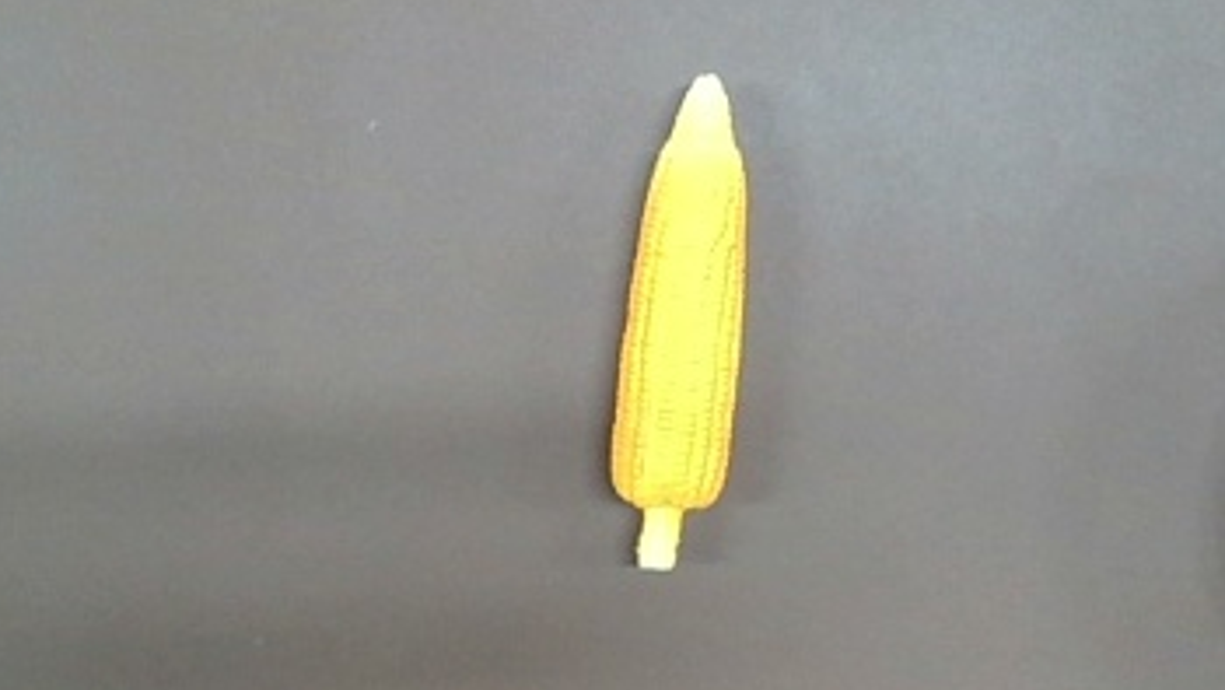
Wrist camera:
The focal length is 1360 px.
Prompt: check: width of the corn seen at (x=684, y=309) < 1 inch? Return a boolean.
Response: False

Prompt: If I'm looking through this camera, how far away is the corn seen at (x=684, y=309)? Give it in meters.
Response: 0.561 meters

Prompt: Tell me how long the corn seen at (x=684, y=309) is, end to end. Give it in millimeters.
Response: 211 millimeters

